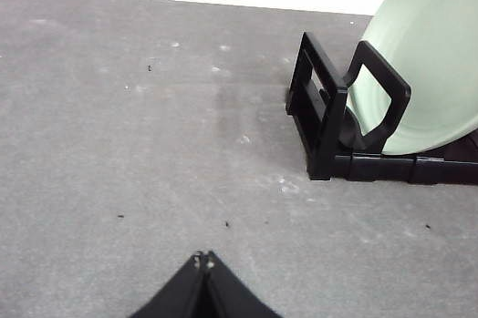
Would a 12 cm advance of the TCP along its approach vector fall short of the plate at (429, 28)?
Yes
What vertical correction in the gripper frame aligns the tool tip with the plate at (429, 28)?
7.0 cm up
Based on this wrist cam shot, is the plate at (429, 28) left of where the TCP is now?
No
